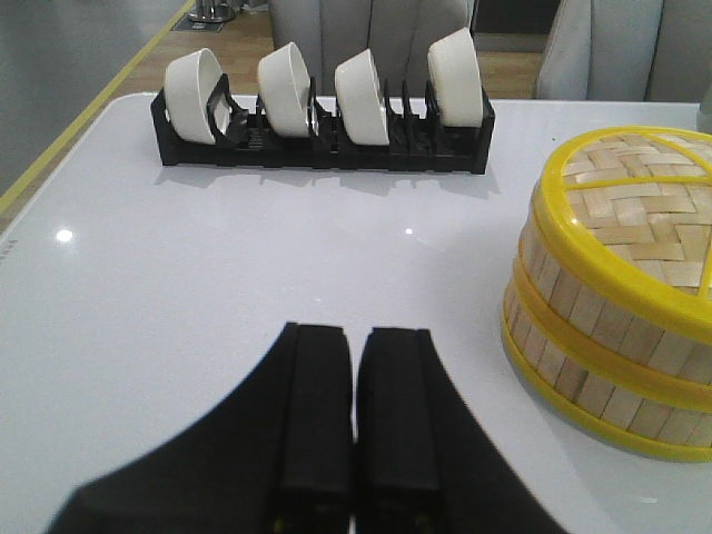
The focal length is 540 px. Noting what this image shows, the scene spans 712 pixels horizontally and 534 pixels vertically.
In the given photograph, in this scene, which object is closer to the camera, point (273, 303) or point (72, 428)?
point (72, 428)

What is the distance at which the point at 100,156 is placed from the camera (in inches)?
27.14

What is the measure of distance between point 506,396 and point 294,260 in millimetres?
236

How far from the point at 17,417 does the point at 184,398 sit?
0.381 feet

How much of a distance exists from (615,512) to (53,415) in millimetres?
389

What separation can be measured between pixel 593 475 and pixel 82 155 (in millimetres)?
654

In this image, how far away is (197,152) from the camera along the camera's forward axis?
672 mm

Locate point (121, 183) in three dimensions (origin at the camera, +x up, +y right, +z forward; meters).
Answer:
(0.070, -0.276, 0.643)

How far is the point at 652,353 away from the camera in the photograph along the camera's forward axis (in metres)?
0.336

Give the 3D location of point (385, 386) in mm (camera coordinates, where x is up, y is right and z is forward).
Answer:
(-25, 5, 94)

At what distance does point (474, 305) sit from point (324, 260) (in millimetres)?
152

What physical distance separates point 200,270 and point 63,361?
5.44 inches

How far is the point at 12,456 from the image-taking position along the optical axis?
370 mm

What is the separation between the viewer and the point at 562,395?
401 mm

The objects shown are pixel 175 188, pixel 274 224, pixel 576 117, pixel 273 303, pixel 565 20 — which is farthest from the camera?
pixel 565 20

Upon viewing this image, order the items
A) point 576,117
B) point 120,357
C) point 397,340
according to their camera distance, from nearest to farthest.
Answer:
point 397,340 → point 120,357 → point 576,117

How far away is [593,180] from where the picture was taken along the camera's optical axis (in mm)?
383

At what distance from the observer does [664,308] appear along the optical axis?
0.313m

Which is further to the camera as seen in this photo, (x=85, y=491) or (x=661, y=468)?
(x=661, y=468)

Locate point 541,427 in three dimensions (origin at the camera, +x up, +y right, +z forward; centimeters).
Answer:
(-13.5, 13.4, 40.0)

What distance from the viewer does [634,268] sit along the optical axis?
1.070 feet

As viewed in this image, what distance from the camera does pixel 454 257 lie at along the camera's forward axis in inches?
21.72

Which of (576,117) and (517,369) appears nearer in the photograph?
(517,369)
